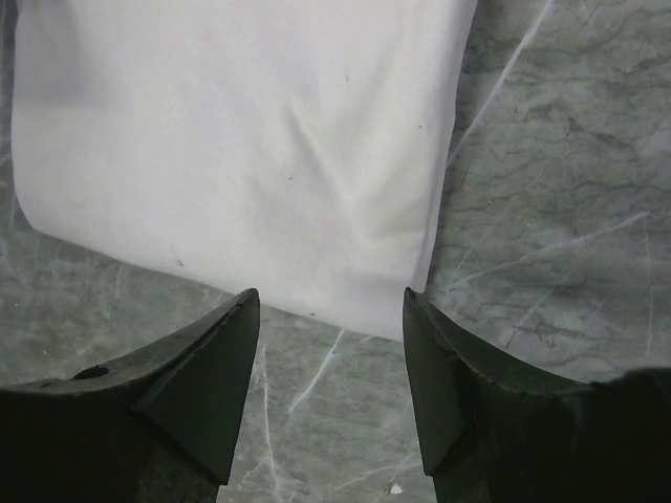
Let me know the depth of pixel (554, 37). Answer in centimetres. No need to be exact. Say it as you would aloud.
Seventeen centimetres.

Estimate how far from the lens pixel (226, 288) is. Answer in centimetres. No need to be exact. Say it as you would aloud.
Twenty-three centimetres.

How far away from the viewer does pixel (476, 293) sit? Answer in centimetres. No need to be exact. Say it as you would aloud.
Twenty-one centimetres.

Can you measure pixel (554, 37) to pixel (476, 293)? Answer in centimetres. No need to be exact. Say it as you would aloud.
Twelve centimetres.

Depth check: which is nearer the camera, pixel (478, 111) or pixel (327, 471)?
Pixel (478, 111).

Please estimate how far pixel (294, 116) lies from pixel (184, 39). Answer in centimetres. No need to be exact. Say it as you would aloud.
Seven centimetres.

